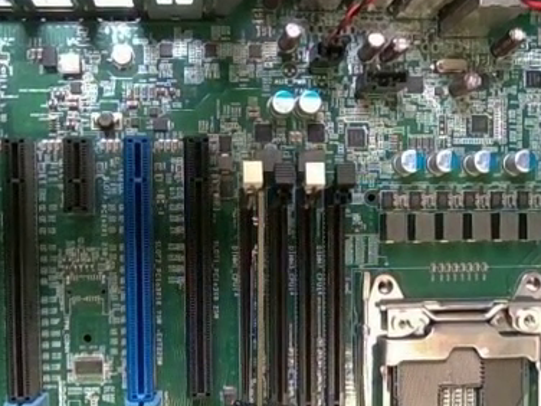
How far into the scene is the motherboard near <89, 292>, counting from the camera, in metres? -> Approximately 0.195 m.
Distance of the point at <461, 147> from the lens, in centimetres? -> Looks like 21.7 cm.
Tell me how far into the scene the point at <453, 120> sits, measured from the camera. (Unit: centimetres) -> 21.7 cm.
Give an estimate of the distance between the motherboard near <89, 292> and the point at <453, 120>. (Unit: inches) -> About 5.8 in.
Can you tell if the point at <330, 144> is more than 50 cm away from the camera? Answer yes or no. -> no
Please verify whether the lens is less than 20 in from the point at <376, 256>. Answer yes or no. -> yes
